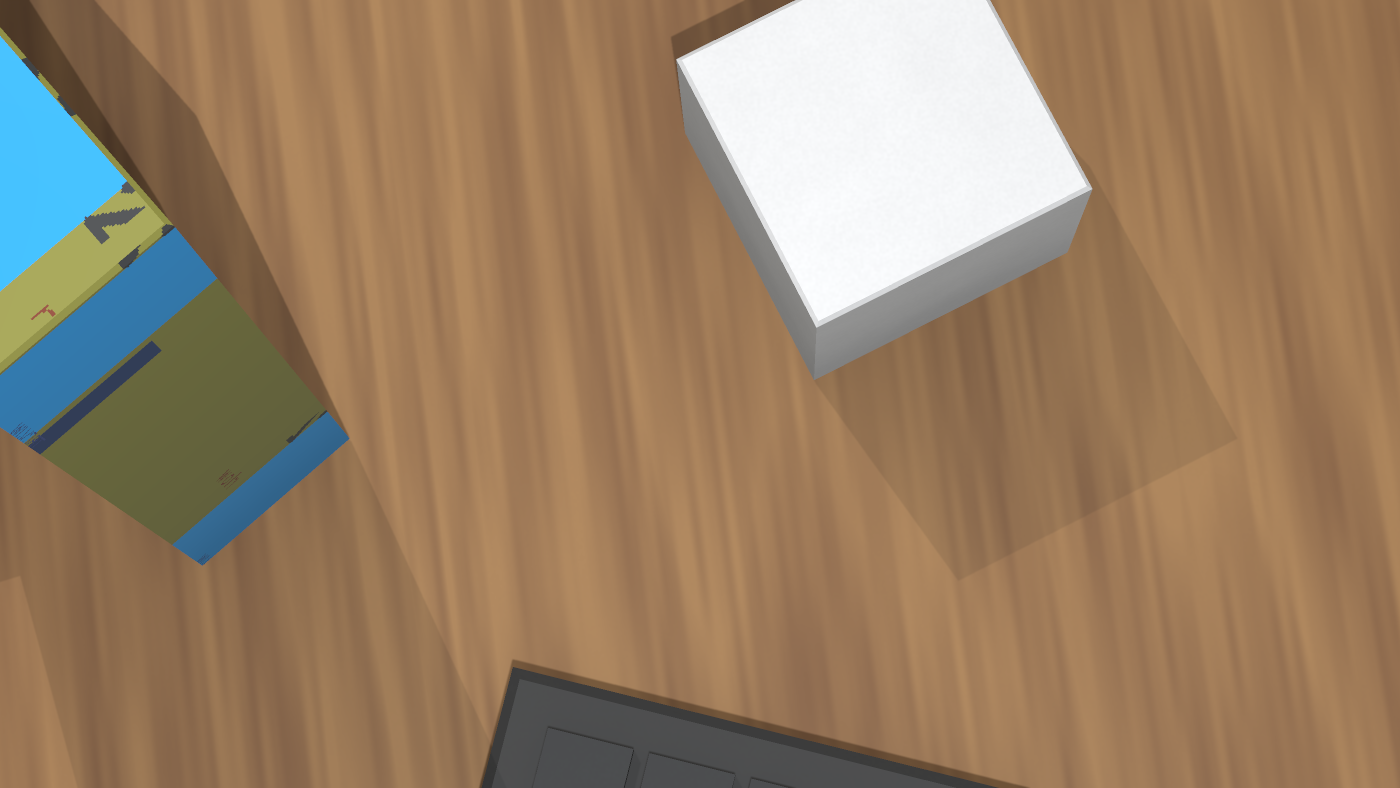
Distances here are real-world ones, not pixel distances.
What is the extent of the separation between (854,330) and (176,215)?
5.37 inches

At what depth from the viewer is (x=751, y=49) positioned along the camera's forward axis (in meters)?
0.59

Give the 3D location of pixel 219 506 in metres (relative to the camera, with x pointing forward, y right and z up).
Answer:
(0.598, -0.086, -0.020)

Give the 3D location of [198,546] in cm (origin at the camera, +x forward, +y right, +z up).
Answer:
(61.1, -9.2, -2.8)

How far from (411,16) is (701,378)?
0.09 m

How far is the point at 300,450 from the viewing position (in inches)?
23.95

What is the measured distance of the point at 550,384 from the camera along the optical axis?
631 mm

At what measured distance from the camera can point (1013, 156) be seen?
0.58 metres

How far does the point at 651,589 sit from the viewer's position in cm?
62.4

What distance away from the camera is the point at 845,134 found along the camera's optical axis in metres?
0.58

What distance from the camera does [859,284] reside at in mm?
578

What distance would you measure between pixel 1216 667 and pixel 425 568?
0.15 m

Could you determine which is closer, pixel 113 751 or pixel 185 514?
pixel 185 514

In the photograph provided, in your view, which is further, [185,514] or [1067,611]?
[1067,611]

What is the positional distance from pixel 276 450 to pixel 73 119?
6.00 inches

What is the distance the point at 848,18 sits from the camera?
0.59 metres
